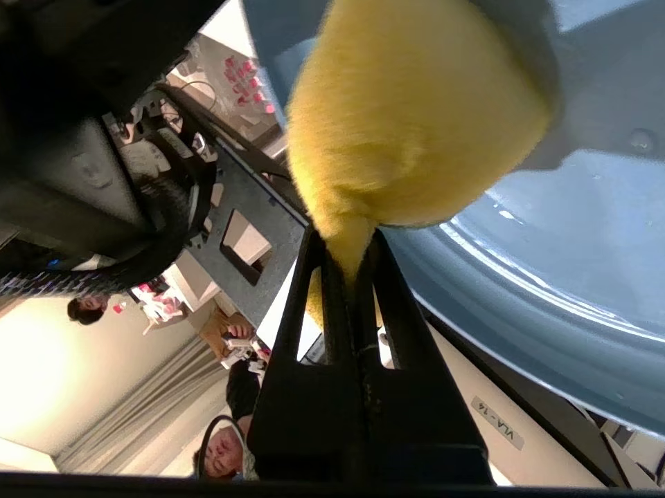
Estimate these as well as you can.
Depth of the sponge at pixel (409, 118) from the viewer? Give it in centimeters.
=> 10.2cm
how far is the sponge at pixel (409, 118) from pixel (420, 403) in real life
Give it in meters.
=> 0.061m
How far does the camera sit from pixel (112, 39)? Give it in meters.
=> 0.118m
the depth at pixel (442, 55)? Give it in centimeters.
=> 10.5cm
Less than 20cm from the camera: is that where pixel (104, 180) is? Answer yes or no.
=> Yes
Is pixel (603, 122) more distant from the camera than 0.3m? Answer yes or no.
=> No
